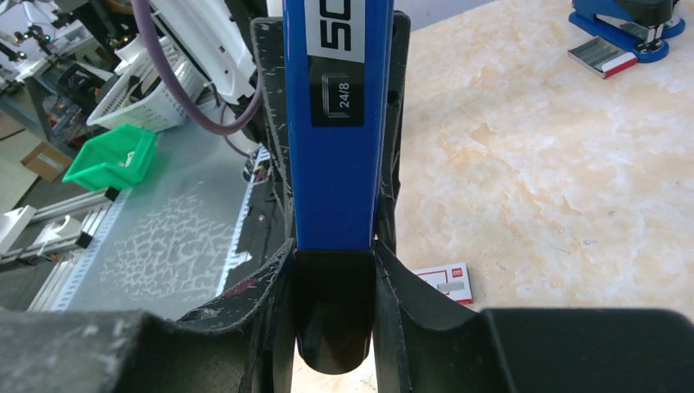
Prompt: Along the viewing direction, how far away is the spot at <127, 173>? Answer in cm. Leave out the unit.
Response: 74.8

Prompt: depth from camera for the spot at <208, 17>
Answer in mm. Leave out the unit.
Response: 402

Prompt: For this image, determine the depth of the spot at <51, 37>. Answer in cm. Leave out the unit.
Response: 298.6

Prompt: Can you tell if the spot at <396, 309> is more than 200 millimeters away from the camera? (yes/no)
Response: No.

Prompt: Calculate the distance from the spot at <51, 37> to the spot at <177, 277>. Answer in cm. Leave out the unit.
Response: 366.0

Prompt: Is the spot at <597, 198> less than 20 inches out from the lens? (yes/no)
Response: Yes.

